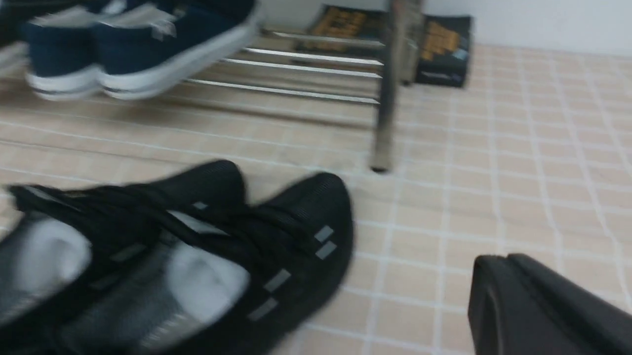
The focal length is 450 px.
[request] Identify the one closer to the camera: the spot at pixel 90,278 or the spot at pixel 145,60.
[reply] spot at pixel 90,278
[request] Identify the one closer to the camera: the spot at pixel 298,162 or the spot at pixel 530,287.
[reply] spot at pixel 530,287
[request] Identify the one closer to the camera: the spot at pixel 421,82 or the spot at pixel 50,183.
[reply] spot at pixel 50,183
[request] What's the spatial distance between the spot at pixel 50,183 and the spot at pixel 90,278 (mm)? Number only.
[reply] 219
